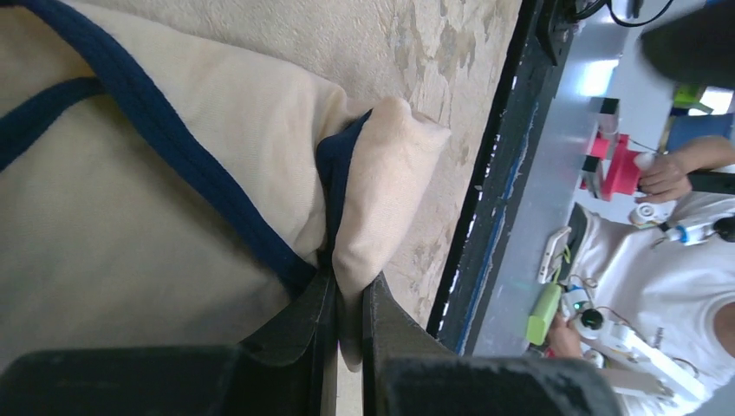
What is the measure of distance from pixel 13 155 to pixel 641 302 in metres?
1.265

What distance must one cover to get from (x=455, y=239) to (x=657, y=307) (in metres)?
1.011

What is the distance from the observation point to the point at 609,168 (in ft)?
2.935

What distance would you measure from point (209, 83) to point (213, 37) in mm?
14

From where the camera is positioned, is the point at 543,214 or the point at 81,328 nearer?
the point at 81,328

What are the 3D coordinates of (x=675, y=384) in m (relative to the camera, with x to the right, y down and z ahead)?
(0.720, 0.415, 0.879)

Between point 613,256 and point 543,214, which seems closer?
point 543,214

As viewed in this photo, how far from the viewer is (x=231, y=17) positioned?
0.097 metres

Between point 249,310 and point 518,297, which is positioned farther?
point 518,297

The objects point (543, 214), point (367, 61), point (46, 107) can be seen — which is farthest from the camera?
point (543, 214)

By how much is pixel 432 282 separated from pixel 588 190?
86.9 centimetres

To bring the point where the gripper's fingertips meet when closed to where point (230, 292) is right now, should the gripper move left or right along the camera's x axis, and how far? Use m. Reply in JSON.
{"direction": "left", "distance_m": 0.037}

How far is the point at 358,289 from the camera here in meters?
0.113

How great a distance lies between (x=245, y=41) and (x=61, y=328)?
0.083 meters

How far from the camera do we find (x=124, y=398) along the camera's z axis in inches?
1.20

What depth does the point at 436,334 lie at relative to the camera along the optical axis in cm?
29.6

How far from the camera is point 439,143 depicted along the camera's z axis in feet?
0.409

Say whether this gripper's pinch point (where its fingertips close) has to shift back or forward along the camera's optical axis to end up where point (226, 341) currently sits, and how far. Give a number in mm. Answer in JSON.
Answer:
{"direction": "back", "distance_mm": 29}

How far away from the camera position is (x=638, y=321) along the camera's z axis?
3.307 ft

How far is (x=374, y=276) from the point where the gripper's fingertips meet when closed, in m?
0.027

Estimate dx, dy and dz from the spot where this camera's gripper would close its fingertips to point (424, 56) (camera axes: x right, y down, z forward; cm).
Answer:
(3.2, -9.7, 2.9)

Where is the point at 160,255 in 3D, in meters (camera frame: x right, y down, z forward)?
(-0.056, 0.012, 0.098)

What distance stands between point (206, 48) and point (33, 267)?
6.0 centimetres

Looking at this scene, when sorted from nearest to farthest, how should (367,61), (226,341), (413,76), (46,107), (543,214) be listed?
(46,107), (226,341), (367,61), (413,76), (543,214)

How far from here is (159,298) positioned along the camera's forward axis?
0.330ft

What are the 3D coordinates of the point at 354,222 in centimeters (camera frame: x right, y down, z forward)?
(-0.5, 0.4, 11.6)

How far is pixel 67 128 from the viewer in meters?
0.075
